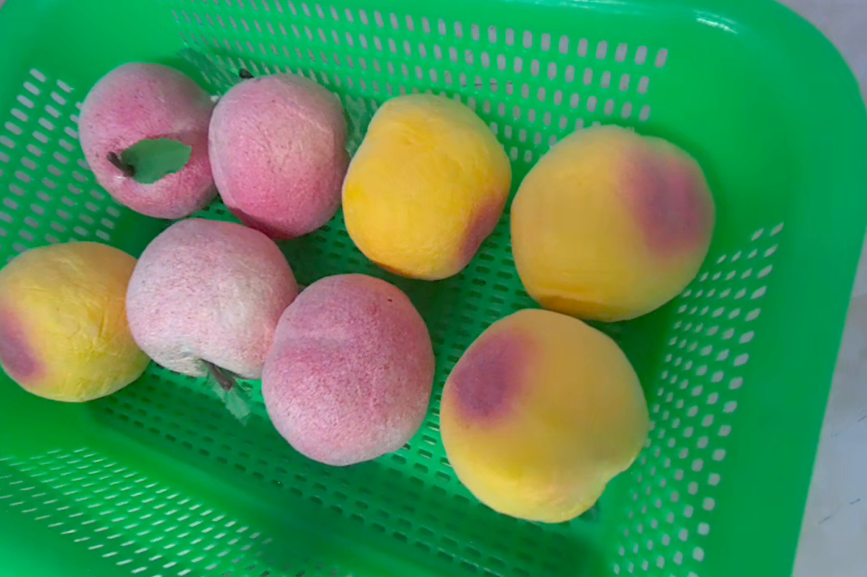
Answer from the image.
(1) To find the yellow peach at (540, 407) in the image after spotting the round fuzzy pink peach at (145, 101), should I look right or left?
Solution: Right.
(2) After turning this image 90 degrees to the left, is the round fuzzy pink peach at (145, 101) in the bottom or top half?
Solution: Bottom.
